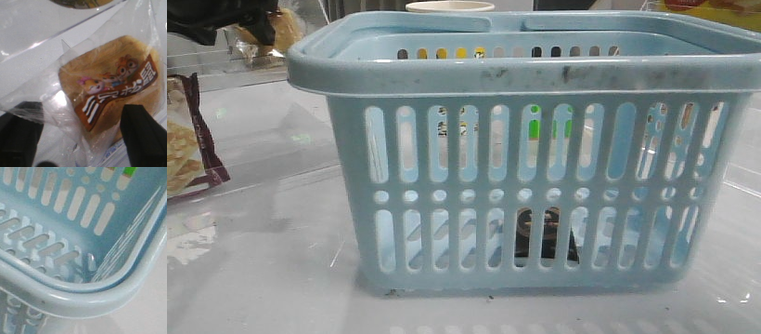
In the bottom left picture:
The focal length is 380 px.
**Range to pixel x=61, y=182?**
44.4cm

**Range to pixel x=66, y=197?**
46.8cm

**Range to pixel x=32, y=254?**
45.9cm

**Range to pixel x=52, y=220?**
48.9cm

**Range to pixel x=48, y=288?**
23.2cm

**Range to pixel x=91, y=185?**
43.1cm

